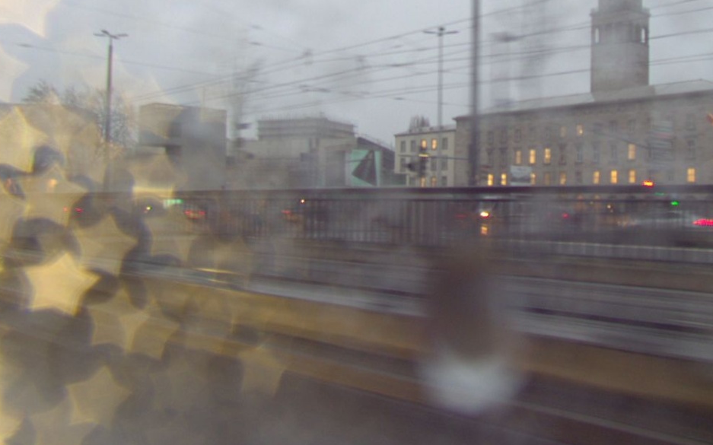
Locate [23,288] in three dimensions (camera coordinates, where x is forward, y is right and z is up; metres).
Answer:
(12.27, -5.01, -0.96)

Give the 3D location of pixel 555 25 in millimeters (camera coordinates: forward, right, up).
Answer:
(13988, 3801, 3655)

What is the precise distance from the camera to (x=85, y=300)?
10370 mm

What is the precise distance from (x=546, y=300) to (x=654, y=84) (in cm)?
3645

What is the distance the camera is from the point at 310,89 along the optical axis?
29559 millimetres

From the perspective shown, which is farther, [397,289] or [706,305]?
[397,289]

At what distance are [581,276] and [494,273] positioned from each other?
70.1 inches

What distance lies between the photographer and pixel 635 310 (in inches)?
420

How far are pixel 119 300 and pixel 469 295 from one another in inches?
230

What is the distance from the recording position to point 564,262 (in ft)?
43.8

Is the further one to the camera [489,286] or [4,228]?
[4,228]

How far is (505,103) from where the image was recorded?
1605cm

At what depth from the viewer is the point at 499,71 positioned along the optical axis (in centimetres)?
1585

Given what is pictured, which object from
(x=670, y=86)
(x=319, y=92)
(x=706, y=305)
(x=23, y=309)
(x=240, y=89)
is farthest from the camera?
(x=670, y=86)

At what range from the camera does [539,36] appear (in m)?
13.7

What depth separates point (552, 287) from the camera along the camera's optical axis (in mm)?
11737

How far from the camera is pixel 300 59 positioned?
2954 centimetres

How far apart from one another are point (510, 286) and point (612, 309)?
6.21 feet

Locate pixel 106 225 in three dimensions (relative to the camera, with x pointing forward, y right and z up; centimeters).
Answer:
(1068, -332, -2)

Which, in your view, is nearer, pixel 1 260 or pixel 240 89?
pixel 1 260

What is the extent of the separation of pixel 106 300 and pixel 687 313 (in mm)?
7697

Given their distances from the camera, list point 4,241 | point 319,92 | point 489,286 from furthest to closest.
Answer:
point 319,92 > point 4,241 > point 489,286

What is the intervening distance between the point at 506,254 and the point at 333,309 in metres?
4.00
